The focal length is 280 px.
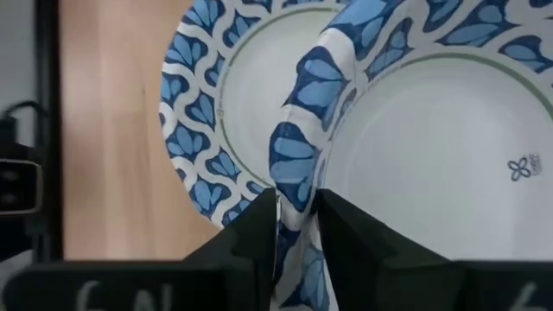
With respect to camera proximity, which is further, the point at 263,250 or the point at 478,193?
the point at 478,193

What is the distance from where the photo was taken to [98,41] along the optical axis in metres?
0.268

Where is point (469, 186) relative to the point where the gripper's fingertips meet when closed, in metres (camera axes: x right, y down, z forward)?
(0.094, -0.002, 0.043)

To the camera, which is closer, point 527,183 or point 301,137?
point 301,137

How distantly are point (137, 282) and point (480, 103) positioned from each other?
0.176 m

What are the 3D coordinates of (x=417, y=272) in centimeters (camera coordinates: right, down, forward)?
(2.4, 2.0, 4.7)

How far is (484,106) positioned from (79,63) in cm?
33.4

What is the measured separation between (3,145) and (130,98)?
0.358ft

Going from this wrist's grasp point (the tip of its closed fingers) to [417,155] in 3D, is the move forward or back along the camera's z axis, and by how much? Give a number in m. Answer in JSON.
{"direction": "forward", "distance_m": 0.041}

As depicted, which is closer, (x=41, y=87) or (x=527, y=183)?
(x=527, y=183)

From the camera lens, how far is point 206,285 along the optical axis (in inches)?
1.32

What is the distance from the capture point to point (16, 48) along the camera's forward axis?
28.9cm

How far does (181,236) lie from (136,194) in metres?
0.055

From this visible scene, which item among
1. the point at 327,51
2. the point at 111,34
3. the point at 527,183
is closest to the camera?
the point at 327,51

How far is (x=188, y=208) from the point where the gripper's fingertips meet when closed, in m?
0.144

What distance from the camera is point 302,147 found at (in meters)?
0.092

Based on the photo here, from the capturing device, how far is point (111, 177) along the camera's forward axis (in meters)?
0.247

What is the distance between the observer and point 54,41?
28.1cm

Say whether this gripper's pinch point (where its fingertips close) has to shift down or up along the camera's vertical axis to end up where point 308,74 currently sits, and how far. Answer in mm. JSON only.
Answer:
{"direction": "up", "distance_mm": 45}

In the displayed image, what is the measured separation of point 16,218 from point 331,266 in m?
0.263

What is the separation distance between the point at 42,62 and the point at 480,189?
1.258 ft

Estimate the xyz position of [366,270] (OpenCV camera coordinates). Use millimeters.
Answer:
(21, 27, 65)

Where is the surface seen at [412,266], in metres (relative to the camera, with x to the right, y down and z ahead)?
(0.027, 0.022, 0.055)

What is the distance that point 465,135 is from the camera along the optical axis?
151mm

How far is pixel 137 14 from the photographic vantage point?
0.259 meters

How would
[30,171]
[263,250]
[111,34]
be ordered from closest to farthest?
[263,250]
[30,171]
[111,34]

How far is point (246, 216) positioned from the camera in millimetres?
78
